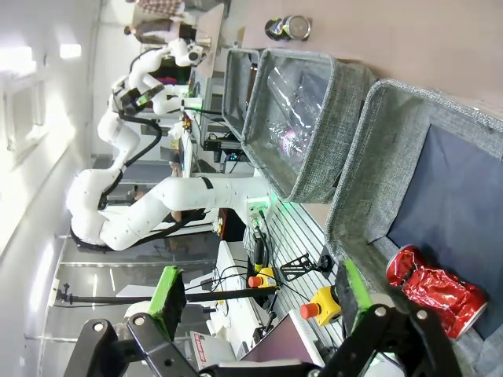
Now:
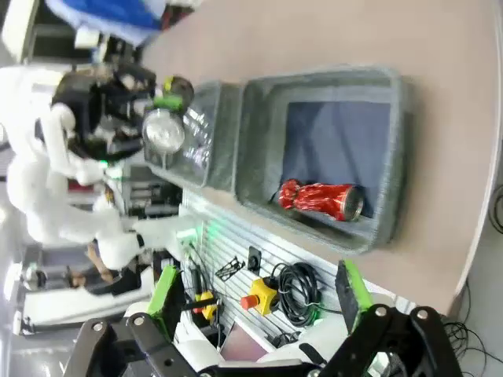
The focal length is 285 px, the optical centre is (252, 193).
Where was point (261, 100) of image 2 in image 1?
[393, 108]
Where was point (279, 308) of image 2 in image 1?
[339, 321]
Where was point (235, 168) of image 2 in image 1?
[337, 195]
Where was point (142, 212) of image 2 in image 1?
[218, 146]
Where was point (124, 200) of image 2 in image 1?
[201, 132]
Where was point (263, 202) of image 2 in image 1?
[359, 241]
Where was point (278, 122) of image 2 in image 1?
[409, 144]
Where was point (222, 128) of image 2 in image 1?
[328, 127]
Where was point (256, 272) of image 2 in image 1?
[325, 274]
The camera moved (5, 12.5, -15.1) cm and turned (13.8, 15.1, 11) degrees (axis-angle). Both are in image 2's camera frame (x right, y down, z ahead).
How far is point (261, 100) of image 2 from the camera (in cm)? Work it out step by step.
Same point in image 1: (393, 108)
Lens distortion: too large to triangulate
Depth ≈ 49.7 cm
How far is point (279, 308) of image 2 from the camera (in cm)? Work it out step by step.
Same point in image 1: (339, 321)
Lens distortion: too large to triangulate
Depth ≈ 76.3 cm
